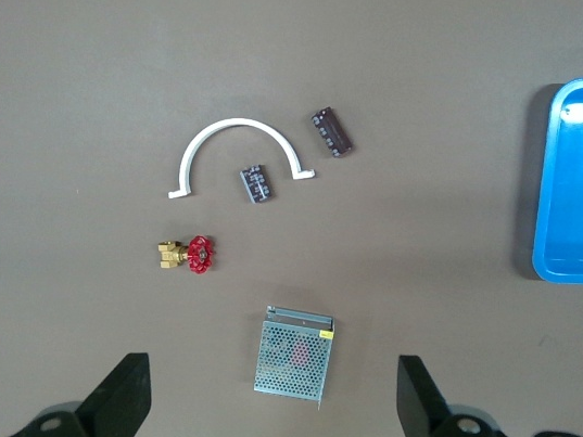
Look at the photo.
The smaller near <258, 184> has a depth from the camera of 56.1 centimeters.
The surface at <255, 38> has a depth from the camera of 55.3 centimeters.
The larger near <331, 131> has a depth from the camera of 54.4 centimeters.
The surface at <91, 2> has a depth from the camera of 56.0 centimeters.
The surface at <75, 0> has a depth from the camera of 56.1 centimeters.
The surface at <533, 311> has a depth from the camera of 59.0 centimeters.
